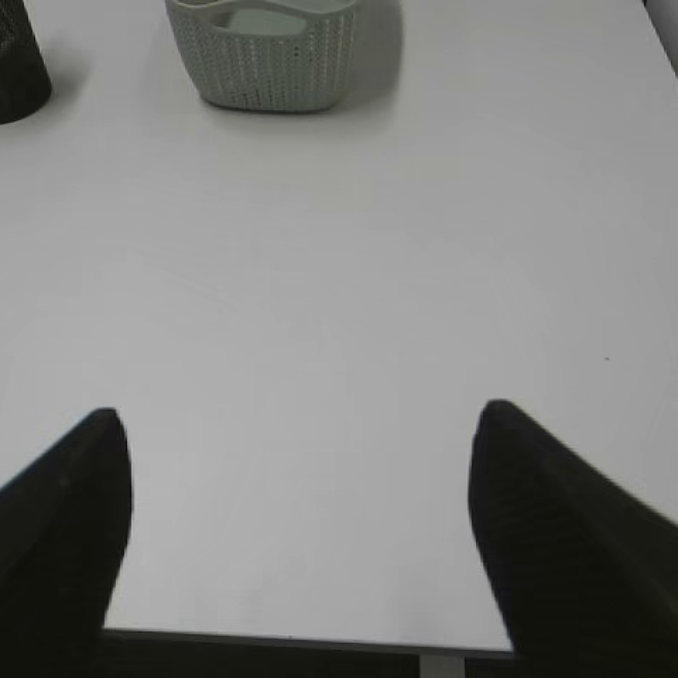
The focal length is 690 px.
(1) Distance and direction, both horizontal and vertical, from the gripper's aim to the basket located at [256, 55]?
Solution: Left 2.5 cm, up 3.5 cm
(2) Tell me how much farther the gripper must advance to line up with the basket located at [256, 55].
Solution: 42.4 cm
